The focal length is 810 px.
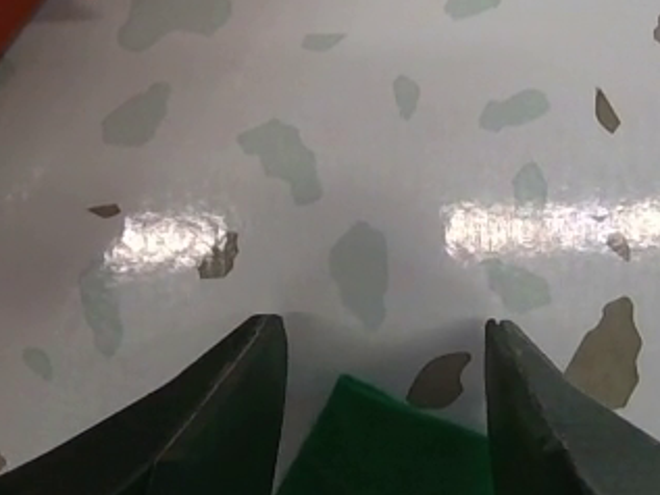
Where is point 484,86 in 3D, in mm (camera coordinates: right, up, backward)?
(30, 32, -156)

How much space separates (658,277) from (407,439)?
58 mm

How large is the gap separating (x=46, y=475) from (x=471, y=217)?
0.10 metres

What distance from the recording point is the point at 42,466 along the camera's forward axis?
8.8 centimetres

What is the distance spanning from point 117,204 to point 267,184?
0.03m

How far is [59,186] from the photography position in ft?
0.53

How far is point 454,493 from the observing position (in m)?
0.15

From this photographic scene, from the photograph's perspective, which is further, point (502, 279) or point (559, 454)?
point (502, 279)

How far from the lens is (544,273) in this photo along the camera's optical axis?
155mm

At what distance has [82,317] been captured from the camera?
15.9cm

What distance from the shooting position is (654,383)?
153mm

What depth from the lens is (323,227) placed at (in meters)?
0.16

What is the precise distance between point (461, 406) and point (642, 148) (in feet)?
0.20

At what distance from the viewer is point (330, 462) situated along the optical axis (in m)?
0.15

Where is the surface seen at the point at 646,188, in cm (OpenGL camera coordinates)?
(6.2, 1.2, -15.4)

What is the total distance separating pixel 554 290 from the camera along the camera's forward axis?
0.15m

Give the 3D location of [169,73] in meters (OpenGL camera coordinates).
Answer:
(-0.031, 0.034, -0.160)

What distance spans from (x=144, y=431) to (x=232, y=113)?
3.07 inches

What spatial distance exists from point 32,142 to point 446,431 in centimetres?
9.6

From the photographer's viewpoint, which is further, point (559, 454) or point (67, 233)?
point (67, 233)

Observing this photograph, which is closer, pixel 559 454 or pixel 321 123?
pixel 559 454
